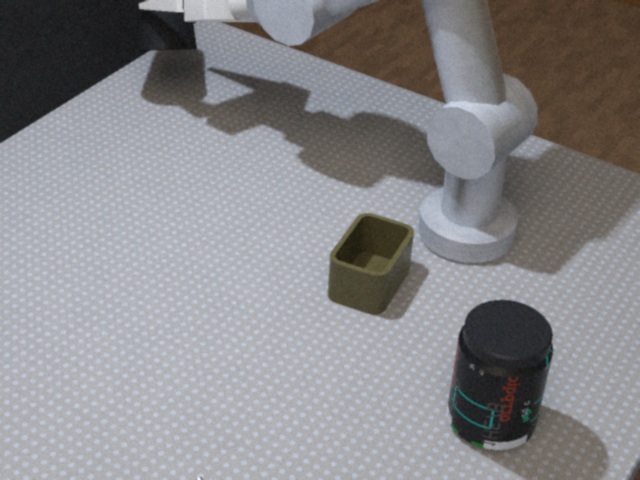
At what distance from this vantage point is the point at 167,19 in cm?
143.9

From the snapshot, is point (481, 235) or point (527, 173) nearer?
point (481, 235)

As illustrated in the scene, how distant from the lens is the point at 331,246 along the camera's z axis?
1.31 meters

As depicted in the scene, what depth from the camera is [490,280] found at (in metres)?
1.28

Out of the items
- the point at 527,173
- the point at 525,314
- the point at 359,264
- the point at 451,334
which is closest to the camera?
the point at 525,314

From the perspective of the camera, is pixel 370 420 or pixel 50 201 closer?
pixel 370 420

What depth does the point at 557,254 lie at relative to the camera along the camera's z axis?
51.85 inches

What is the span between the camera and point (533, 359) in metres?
1.01

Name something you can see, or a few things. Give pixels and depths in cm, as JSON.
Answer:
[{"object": "jar", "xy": [500, 374], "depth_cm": 101.8}]

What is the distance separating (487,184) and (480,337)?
0.28 meters

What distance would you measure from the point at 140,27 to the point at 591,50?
6.847 feet

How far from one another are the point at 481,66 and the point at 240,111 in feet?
1.42

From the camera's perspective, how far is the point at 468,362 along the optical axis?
1.03m

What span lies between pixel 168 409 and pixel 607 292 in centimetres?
49.9

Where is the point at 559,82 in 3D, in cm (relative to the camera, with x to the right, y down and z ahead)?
(64.6, -42.5, 312.1)

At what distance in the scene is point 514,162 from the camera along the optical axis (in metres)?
1.46

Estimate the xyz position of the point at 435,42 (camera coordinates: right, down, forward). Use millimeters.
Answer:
(119, -203, 1192)

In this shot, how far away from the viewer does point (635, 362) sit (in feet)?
3.88
